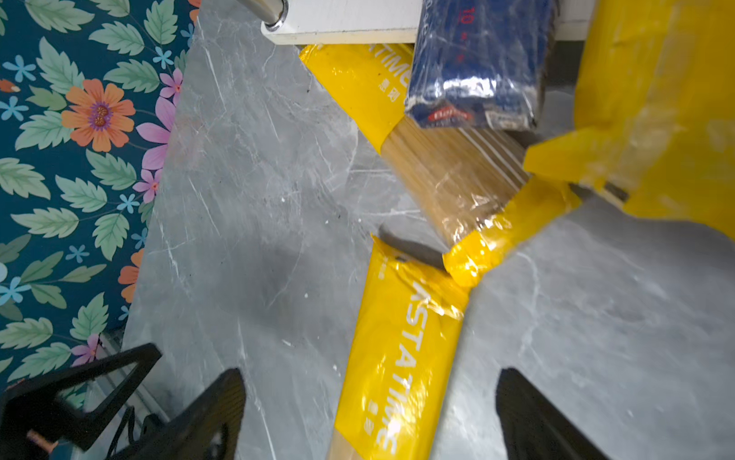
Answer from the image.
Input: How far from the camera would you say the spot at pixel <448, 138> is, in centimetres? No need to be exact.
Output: 21 cm
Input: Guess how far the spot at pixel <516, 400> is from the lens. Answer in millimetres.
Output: 88 mm
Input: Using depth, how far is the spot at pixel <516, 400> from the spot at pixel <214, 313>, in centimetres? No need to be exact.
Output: 39 cm
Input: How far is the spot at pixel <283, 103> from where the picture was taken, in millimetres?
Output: 358 mm
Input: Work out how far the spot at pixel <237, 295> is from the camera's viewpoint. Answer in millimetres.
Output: 372 mm
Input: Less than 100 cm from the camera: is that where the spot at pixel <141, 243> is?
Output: Yes
